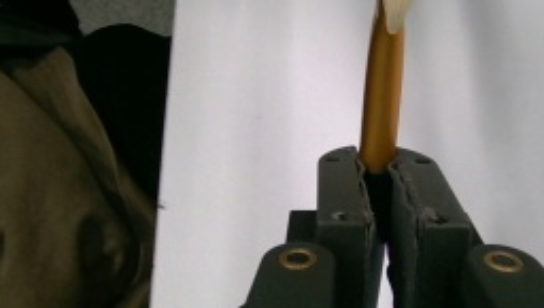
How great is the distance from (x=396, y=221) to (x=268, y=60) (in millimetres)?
159

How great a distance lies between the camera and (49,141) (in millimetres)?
312

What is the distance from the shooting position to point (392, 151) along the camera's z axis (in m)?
0.094

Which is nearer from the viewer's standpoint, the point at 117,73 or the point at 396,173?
the point at 396,173

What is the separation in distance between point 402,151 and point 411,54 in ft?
0.438

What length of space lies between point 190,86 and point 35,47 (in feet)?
0.693

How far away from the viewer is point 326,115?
0.213m

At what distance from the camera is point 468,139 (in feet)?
0.637

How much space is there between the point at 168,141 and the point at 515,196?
156 mm

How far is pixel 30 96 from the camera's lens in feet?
1.096

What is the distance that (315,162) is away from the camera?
0.204 m

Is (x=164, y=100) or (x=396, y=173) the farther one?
(x=164, y=100)

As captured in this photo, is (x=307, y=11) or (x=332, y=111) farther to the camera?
(x=307, y=11)

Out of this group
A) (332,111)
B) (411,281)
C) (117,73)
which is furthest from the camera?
(117,73)

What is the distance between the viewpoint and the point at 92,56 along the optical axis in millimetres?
366

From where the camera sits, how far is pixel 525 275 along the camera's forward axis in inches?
2.41

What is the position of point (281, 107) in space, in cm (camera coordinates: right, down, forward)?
(0.5, -2.2, 21.9)

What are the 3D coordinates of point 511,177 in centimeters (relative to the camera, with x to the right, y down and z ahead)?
(10.1, 1.0, 18.4)

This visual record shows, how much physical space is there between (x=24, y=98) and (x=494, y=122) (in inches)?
11.48

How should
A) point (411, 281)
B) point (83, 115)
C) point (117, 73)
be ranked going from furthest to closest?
point (117, 73) > point (83, 115) > point (411, 281)

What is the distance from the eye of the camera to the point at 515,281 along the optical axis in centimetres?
6.0

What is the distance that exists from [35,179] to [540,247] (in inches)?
10.83

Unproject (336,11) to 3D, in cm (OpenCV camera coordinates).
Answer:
(3.4, -7.4, 23.6)
